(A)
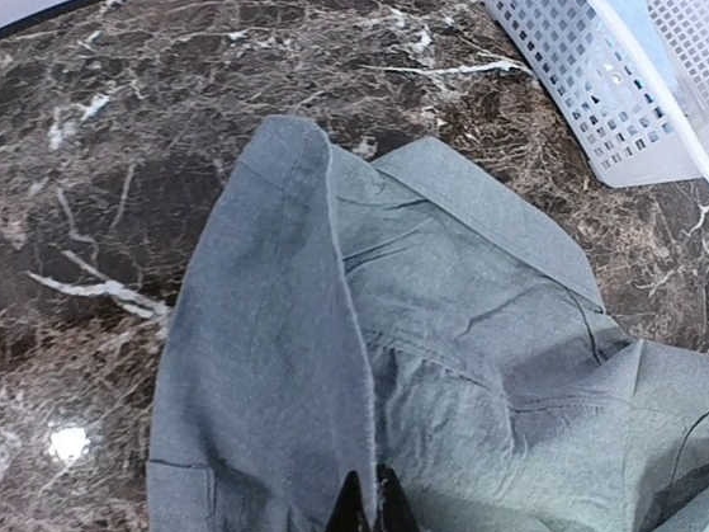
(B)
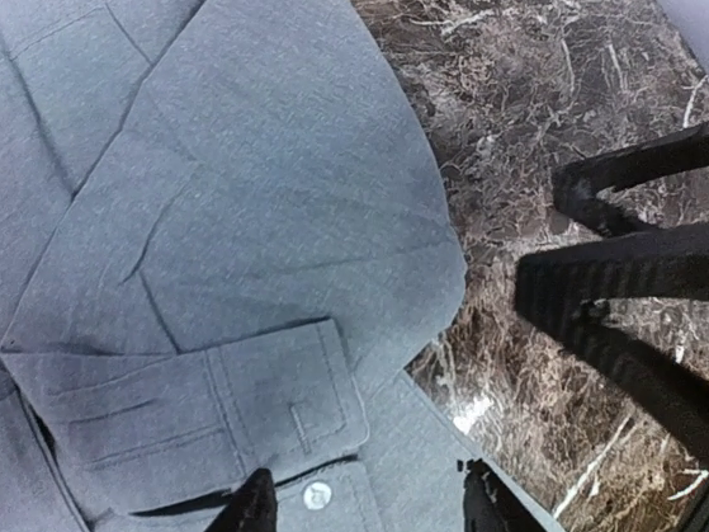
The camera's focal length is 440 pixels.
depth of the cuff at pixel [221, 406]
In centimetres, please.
14.5 cm
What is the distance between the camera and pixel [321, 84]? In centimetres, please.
16.6 cm
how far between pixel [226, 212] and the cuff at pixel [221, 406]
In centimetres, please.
7.1 cm
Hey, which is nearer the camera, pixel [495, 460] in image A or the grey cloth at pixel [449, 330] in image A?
pixel [495, 460] in image A
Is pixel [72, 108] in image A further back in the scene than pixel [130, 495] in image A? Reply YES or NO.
YES
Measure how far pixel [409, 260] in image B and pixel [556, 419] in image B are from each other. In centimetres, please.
11.9 cm
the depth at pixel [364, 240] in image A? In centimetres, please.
21.3 cm
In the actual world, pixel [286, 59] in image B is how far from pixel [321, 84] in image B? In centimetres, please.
1.8 cm
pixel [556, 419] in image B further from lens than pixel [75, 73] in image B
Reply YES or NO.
YES
